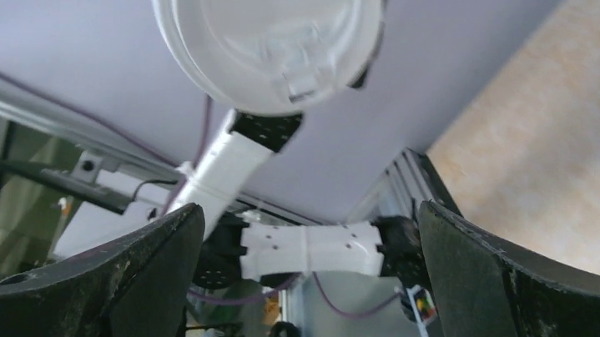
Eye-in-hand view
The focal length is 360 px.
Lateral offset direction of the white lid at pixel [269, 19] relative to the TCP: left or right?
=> Left, I think.
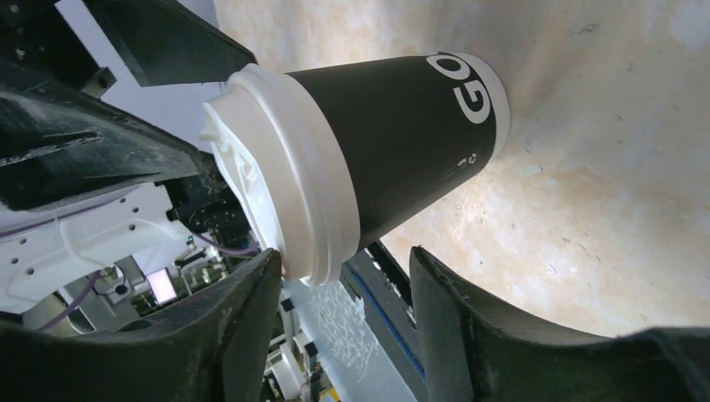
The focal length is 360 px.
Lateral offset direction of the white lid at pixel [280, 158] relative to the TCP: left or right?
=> Left, I think.
